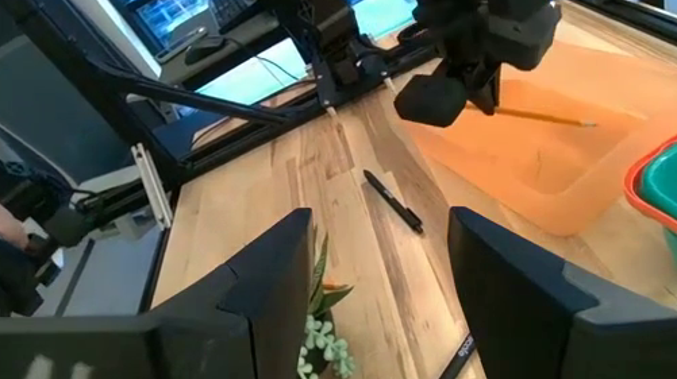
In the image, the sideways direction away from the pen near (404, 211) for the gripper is left.
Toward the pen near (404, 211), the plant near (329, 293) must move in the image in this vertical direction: up.
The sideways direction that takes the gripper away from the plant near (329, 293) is right.
